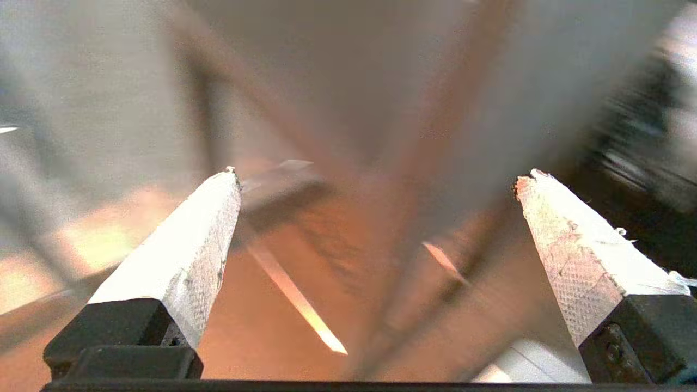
Tell me how far it is between the surface at (222, 302) and the surface at (237, 276).
6.4 centimeters.
Tell me how far it is between the surface at (455, 364) and the surface at (22, 365).
81.1 centimeters.
Tell me how far it is between the surface at (157, 133) and the surface at (148, 167).
13.9 centimeters.
